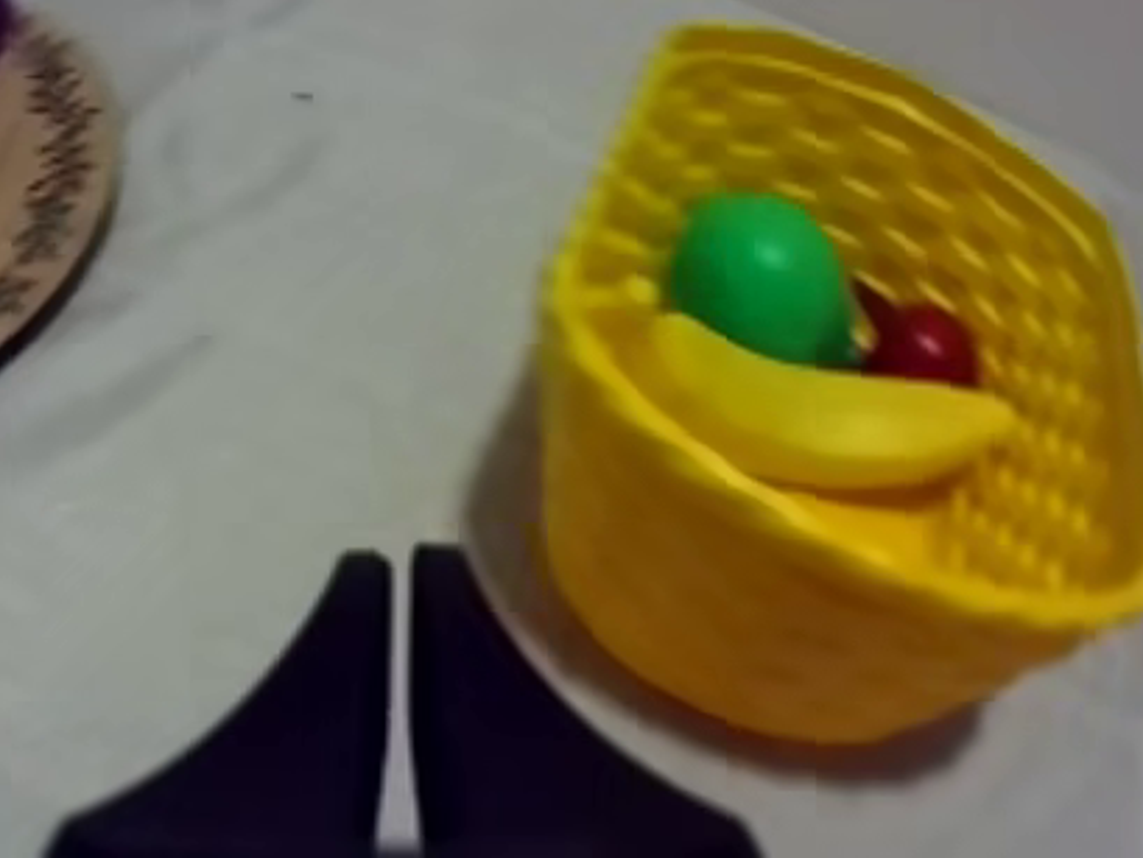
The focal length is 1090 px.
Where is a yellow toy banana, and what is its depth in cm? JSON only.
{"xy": [820, 429], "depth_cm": 34.1}
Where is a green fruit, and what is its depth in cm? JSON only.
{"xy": [755, 272], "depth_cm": 35.0}
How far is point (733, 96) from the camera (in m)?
0.37
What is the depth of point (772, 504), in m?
0.21
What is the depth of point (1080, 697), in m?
0.32
